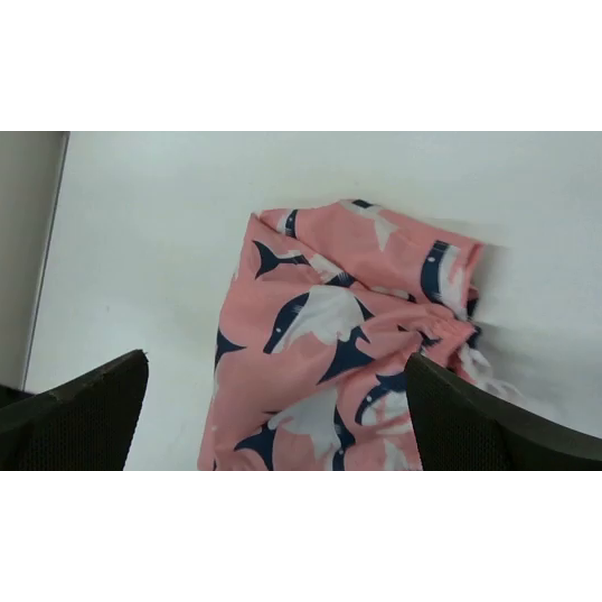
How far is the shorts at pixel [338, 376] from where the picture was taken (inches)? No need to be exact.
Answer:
Maybe 14 inches.
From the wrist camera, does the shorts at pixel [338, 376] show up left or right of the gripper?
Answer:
Easy: right.
